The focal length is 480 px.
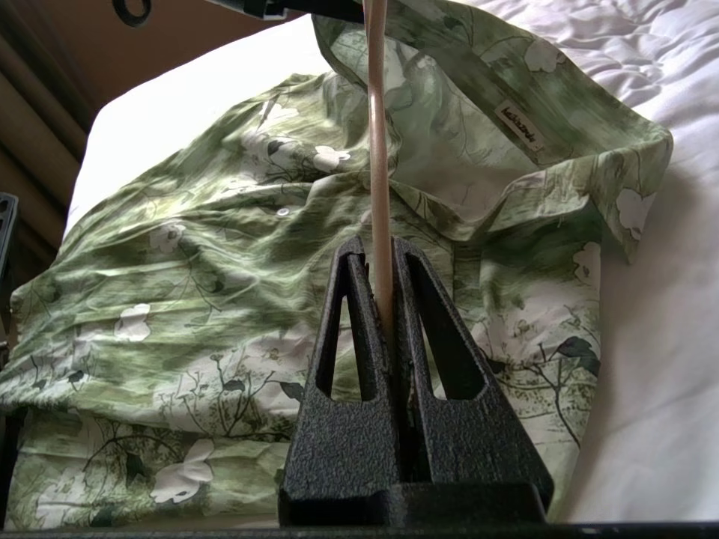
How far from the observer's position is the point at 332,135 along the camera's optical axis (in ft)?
1.652

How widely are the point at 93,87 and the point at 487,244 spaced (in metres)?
1.445

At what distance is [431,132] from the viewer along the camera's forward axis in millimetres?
428

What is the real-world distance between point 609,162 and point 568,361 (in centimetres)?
13.8

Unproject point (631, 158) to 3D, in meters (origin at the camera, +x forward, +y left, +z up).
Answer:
(0.334, -0.183, 0.075)

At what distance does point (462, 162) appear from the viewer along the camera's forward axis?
0.441 meters

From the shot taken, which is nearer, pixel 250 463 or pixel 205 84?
pixel 250 463

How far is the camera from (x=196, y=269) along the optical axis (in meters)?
0.441

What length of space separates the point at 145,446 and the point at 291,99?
396 mm

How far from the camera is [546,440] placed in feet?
0.878

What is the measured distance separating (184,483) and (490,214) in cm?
27.3

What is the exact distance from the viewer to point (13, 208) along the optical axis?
0.677m

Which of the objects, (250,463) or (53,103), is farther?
(53,103)

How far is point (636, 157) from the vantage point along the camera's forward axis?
1.098 ft

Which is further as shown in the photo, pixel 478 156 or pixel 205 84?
pixel 205 84

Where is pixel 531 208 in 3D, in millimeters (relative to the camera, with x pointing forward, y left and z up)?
(314, -109, 39)

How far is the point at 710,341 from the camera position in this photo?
28.6 centimetres
